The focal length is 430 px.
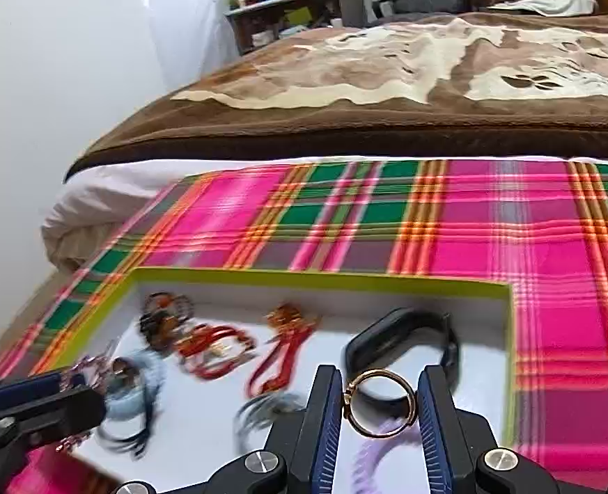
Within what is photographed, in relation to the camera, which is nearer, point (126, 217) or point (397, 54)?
point (126, 217)

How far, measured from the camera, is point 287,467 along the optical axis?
0.255 feet

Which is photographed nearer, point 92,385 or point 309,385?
point 92,385

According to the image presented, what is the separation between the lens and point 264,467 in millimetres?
75

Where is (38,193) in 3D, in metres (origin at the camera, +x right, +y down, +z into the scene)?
(-1.016, -0.211, 1.393)

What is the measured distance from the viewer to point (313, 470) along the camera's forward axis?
7.6 centimetres

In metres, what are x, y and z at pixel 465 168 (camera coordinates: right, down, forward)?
(0.149, -0.076, 0.377)

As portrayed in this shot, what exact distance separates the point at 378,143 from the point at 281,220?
23.0cm

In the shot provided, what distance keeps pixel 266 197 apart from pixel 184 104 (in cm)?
58.8

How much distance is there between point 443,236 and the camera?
30.6 cm

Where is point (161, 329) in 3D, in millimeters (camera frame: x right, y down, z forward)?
(-98, 54, 277)

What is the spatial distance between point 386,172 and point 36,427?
0.358m

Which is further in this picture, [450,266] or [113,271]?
[113,271]

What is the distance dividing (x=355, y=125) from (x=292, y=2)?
2.219m

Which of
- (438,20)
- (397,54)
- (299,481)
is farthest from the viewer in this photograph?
(438,20)

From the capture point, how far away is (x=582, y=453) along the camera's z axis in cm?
14.7

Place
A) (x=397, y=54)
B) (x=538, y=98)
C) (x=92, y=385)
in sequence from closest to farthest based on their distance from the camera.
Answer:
1. (x=92, y=385)
2. (x=538, y=98)
3. (x=397, y=54)

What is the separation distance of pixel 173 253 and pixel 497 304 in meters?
0.294

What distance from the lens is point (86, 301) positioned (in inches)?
14.41

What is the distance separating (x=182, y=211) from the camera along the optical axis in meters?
0.462

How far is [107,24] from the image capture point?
1.565m

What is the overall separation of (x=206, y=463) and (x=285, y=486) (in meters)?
0.152

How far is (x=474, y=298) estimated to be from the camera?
0.709 ft
